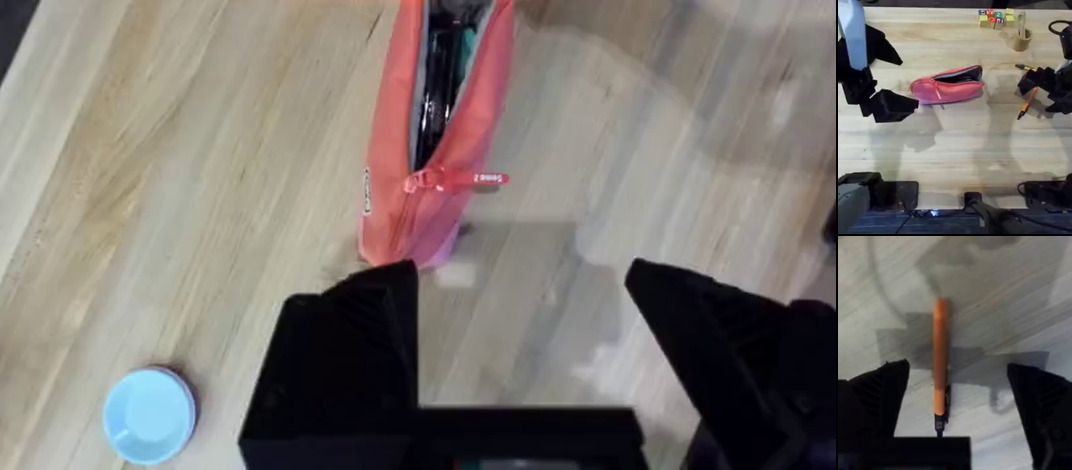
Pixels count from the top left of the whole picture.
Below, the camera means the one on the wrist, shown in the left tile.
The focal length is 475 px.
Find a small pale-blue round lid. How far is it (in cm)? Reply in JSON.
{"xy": [148, 417], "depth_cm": 41.2}
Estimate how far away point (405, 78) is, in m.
0.349
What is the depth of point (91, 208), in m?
0.440
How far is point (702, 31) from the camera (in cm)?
39.8
